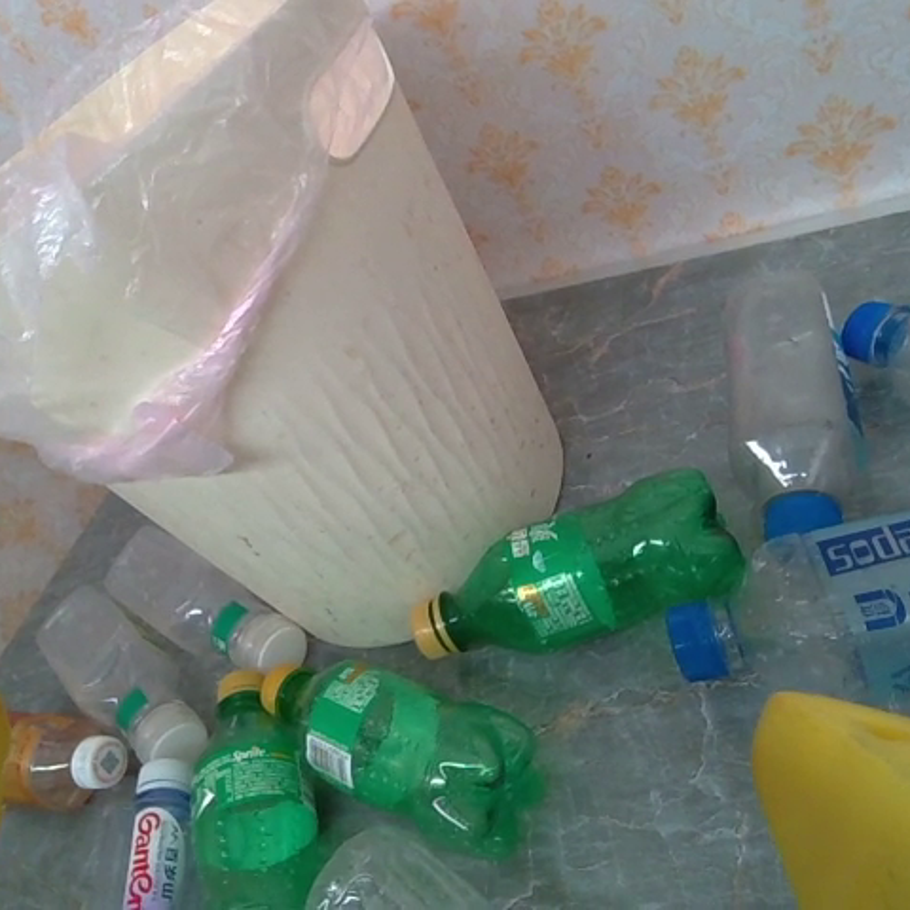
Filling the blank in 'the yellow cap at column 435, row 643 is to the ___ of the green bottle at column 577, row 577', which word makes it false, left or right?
Right

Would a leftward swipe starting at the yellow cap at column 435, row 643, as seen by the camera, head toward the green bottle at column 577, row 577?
No

